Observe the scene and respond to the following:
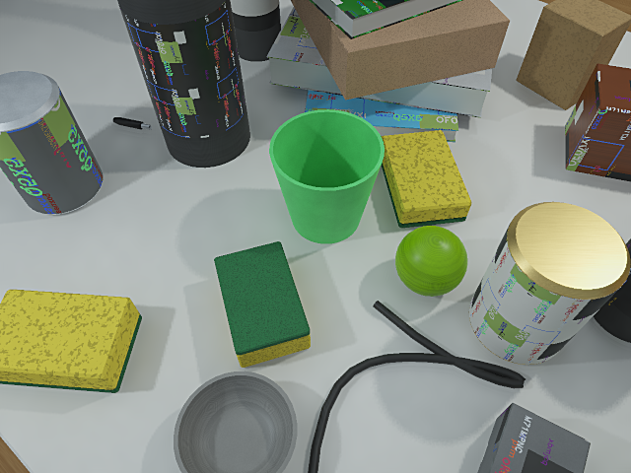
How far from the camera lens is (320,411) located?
13.98 inches

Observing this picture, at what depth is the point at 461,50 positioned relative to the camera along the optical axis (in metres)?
0.481

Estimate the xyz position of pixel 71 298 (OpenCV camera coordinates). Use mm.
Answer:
(-185, 47, 379)

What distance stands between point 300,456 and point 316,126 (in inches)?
10.25

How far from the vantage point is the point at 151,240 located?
1.477 feet

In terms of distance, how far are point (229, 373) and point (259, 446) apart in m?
0.053

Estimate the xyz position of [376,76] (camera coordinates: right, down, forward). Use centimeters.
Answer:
(5.7, -15.2, 47.3)

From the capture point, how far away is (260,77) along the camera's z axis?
58.9cm

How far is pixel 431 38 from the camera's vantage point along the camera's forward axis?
18.05 inches

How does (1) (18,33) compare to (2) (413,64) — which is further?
(1) (18,33)

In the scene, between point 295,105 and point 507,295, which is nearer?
point 507,295

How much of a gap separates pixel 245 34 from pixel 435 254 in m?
0.364

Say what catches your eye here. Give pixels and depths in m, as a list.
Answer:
- sponge [424,179]: 0.455 m
- bowl [236,427]: 0.350 m

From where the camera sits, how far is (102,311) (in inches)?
14.65

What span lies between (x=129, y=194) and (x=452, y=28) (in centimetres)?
34.3

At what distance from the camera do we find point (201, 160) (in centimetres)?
49.4

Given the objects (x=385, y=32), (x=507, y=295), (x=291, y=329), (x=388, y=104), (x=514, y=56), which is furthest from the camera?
(x=514, y=56)

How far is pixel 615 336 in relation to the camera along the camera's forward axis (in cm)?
38.5
